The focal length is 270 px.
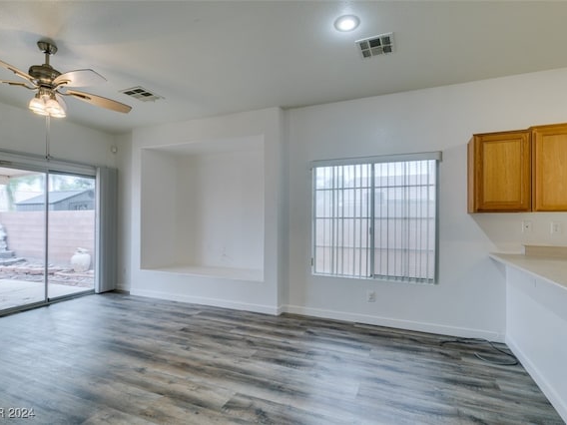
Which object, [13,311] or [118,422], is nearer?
[118,422]

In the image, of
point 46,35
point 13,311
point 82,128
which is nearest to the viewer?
point 46,35

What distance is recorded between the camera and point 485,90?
304 centimetres

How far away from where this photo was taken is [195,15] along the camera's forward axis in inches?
87.3

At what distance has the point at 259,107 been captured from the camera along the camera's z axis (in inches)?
160

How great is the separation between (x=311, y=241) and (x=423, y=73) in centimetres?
248

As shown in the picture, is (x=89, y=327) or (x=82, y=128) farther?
(x=82, y=128)

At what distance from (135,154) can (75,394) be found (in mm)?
3991

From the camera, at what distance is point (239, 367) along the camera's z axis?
103 inches

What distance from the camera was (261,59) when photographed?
2800mm

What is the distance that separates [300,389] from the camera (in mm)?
2262

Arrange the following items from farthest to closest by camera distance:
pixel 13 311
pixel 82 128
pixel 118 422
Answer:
pixel 82 128 → pixel 13 311 → pixel 118 422

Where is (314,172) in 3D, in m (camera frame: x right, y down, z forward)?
(0.47, -0.59, 3.97)

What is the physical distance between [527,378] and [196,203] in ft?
17.4

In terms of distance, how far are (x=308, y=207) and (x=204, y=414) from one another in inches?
105

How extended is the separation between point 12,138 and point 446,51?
5.80 meters

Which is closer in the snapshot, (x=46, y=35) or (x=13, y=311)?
(x=46, y=35)

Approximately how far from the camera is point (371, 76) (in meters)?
3.06

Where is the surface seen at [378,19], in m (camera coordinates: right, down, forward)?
(0.77, -1.56, 2.17)

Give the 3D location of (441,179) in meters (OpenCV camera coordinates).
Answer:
(1.93, -0.41, 3.24)

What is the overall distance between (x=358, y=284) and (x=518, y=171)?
85.8 inches

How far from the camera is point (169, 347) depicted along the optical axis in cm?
306

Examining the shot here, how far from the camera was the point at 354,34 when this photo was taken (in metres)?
2.36
